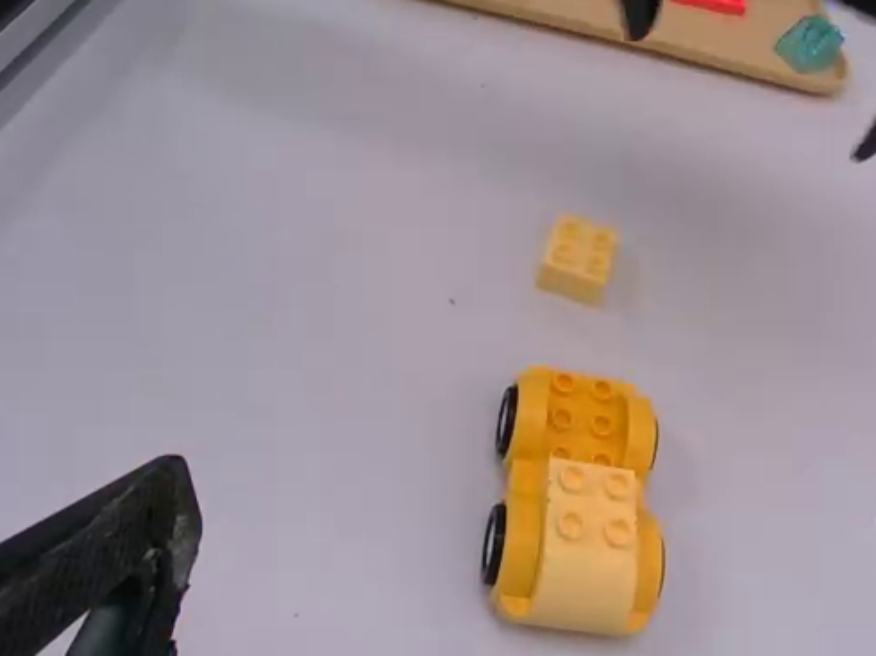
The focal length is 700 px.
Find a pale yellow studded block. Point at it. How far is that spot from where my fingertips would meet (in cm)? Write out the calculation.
Where the fingertips would meet: at (541, 492), depth ≈ 9.5 cm
Pale yellow studded block: at (589, 558), depth ≈ 22.3 cm
Forward = object depth - fingertip depth = 22.3 - 9.5 = 12.8 cm
Right of the fingertips ≈ 1.6 cm
Down from the fingertips ≈ 6.9 cm
Total distance = √(forward² + right² + down²) = √(12.8² + 1.6² + 6.9²) = 14.6 cm
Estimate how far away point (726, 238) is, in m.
0.40
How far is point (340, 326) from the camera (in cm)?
30.2
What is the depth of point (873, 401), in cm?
34.3
